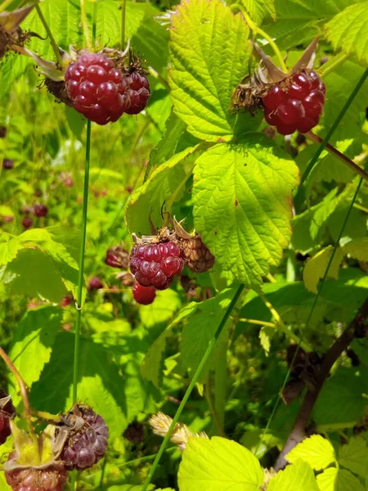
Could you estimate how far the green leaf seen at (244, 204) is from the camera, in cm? 22.4 centimetres.
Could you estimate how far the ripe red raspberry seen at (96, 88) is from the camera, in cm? 21.0 centimetres.
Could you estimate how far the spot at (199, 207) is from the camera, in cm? 22.4 centimetres.
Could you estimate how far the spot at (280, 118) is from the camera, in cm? 20.9 centimetres.
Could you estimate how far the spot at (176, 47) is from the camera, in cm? 22.4 centimetres.
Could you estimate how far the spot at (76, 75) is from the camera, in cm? 21.3 centimetres.
